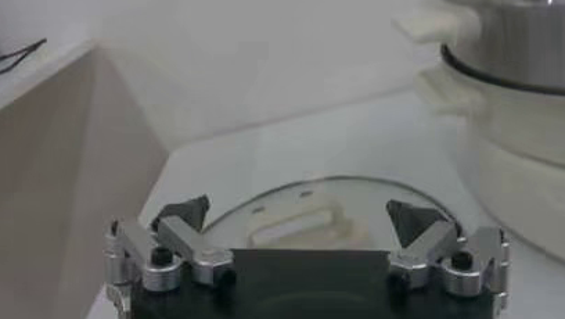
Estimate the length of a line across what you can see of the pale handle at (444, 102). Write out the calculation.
Physical size ~ 3.2 cm
Edge pixels: (436, 114), (459, 81)
Apparent size = sqrt((459 - 436)**2 + (114 - 81)**2) = 40 px
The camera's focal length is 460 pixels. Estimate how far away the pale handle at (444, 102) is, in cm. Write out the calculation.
Depth = focal length * physical size / apparent size = 460 * 3.2 / 40 = 36.8 cm
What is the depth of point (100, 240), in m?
0.830
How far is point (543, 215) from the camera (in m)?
0.330
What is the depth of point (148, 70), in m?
0.711
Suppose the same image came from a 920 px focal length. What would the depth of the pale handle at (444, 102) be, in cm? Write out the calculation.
Depth = focal length * physical size / apparent size = 920 * 3.2 / 40 = 73.6 cm
